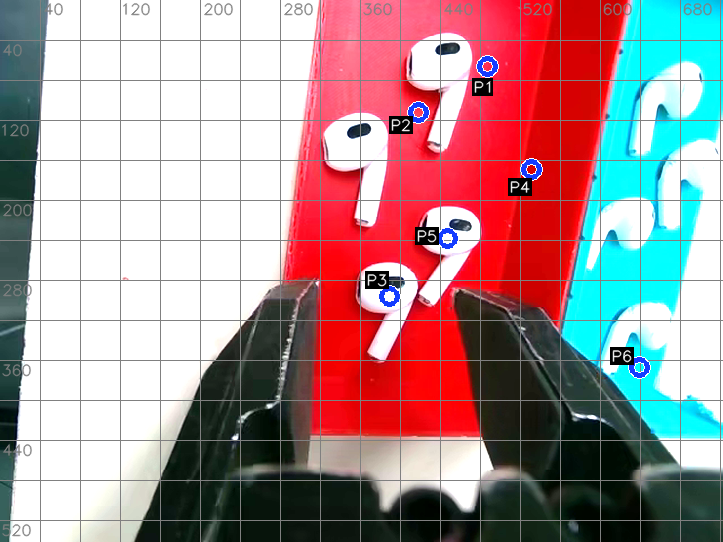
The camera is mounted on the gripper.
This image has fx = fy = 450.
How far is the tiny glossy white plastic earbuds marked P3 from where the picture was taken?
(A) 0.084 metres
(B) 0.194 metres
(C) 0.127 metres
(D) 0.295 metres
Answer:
(C) 0.127 metres
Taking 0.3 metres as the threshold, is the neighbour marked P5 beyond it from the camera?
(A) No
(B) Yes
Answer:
(A) No
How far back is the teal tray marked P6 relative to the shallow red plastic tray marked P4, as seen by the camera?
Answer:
0.026 metres
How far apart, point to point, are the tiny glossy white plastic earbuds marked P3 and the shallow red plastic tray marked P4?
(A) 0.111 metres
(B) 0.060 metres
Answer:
(B) 0.060 metres
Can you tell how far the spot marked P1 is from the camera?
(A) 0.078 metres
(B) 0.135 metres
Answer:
(B) 0.135 metres
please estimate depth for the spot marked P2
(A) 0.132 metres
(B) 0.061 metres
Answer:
(A) 0.132 metres
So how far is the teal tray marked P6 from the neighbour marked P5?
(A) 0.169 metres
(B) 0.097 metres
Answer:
(B) 0.097 metres
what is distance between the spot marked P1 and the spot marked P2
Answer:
0.026 metres
